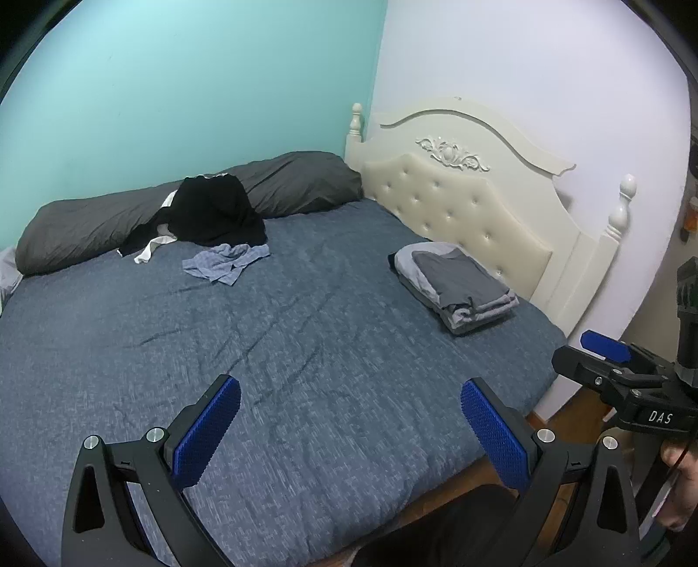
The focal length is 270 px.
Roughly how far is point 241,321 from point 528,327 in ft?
2.71

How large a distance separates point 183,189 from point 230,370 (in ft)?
2.86

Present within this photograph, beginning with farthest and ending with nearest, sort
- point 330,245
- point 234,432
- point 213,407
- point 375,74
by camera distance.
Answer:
point 375,74
point 330,245
point 234,432
point 213,407

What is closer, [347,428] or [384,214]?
[347,428]

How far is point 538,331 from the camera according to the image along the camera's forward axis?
0.68m

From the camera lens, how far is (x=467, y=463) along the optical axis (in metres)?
0.42

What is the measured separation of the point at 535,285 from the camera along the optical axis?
2.566 ft

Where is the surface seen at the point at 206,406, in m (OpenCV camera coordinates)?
(-0.053, 0.040, 0.083)

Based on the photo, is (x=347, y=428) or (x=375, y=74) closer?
(x=347, y=428)

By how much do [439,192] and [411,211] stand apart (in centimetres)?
18.9

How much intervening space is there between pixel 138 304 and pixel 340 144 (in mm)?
1365

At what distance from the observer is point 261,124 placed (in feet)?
3.71

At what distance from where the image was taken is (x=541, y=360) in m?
0.60

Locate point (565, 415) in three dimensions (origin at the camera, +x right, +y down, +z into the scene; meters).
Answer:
(1.071, 0.591, 0.919)

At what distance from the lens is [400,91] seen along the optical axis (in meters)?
1.11

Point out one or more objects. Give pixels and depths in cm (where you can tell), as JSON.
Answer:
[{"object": "grey bolster", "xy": [96, 227]}, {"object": "blue bedspread", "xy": [306, 332], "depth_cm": 65.9}, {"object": "headboard", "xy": [471, 205], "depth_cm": 91.0}]

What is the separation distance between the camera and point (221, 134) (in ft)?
3.45

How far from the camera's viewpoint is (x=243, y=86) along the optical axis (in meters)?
0.95
